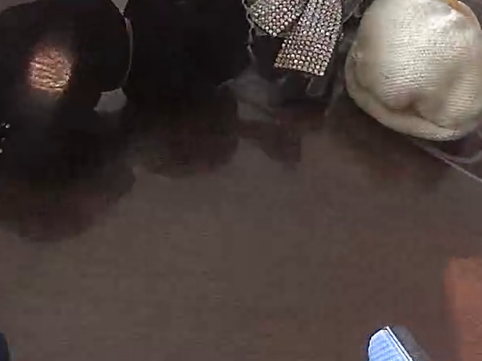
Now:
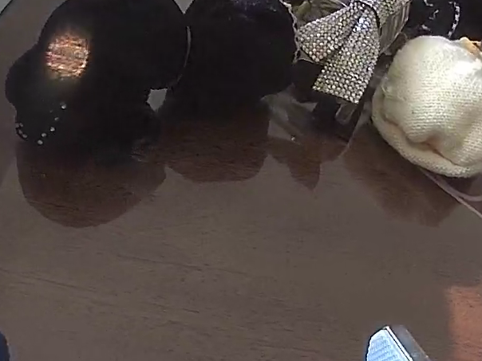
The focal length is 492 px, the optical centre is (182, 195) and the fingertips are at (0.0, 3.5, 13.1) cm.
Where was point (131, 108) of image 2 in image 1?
[83, 114]
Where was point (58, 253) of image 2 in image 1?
[40, 269]
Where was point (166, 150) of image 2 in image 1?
[133, 149]
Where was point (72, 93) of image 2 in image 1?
[14, 110]
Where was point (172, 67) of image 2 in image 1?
[118, 65]
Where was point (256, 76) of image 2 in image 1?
[210, 61]
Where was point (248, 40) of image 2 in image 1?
[195, 24]
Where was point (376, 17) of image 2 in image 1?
out of view
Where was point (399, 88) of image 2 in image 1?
[369, 52]
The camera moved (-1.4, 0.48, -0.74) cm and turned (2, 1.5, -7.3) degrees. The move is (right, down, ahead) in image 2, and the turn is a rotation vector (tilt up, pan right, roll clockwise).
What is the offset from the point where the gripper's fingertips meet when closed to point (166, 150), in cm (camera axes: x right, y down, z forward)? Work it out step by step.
In image 1: (133, 149)
Lens distortion: small
With the camera's turn undone = (133, 149) rotated by (-2, -1.5, 7.3) degrees = (125, 159)
Disparity in x = 125 − 166 = -41 px
Pixels from centre = 125 − 182 = -57 px
Depth = (focal length × move right − pixels from centre × move ahead) / disparity = (492 × (-1.4) − (-57) × (-0.74)) / (-41) = (-688.8 − 42.18) / (-41) = -730.98 / (-41) = 17.8 cm
Right of the camera = (x − centre x) × depth / focal length = (166 − 182) × 17.8 / 492 = -0.6 cm
Down from the camera = (y − centre y) × depth / focal length = (150 − 195) × 17.8 / 492 = -1.6 cm
Offset = (right, down, depth) − fingertips = (-0.6, -1.6, 17.8) − (0.0, 3.5, 13.1) = (-0.6, -5.1, 4.7) cm
Between the fingers? no
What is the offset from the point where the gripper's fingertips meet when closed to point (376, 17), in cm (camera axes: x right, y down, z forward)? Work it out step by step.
In image 1: out of view, so can't triangulate
Depth by eye ≈ 18.4 cm
Right of the camera ≈ 8.1 cm
Down from the camera ≈ -7.5 cm
Offset = (right, down, depth) − fingertips = (8.1, -7.5, 18.4) − (0.0, 3.5, 13.1) = (8.1, -11.0, 5.3) cm
Between the fingers? no
